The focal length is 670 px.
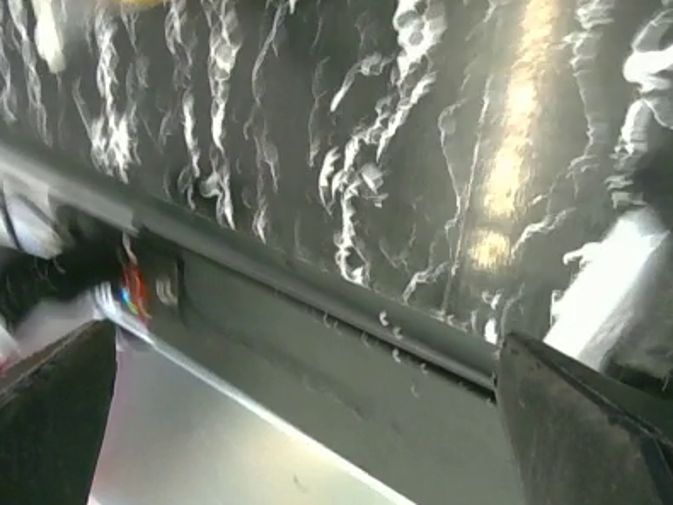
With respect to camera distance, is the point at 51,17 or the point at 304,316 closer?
the point at 304,316

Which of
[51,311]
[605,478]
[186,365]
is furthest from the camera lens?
[186,365]

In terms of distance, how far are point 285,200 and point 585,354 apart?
0.270 m

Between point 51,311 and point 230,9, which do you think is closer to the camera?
point 230,9

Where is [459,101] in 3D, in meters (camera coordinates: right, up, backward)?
(0.069, 0.086, -0.382)

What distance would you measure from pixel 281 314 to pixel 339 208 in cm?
11.6

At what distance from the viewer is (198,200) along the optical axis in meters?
0.554

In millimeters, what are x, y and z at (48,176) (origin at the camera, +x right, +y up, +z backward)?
(-304, 80, -689)

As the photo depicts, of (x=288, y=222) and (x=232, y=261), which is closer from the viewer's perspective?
(x=288, y=222)

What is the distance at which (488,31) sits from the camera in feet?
1.175

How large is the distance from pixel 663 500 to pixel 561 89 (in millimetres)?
299

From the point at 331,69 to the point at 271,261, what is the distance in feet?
0.541

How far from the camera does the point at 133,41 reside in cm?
53.4

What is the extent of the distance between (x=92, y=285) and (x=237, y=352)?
0.499 feet

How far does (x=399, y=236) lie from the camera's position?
1.445 ft

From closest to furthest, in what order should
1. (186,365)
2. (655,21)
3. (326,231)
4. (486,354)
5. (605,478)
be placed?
(605,478)
(655,21)
(486,354)
(326,231)
(186,365)

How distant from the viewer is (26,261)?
0.546m

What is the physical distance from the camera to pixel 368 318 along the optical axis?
19.07 inches

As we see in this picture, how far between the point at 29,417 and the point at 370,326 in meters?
0.392

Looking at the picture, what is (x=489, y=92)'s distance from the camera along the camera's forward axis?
36.9cm

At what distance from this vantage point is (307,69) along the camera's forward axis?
43.9cm

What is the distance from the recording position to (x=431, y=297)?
44.2cm

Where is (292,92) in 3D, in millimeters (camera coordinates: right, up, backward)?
(-31, 109, -454)
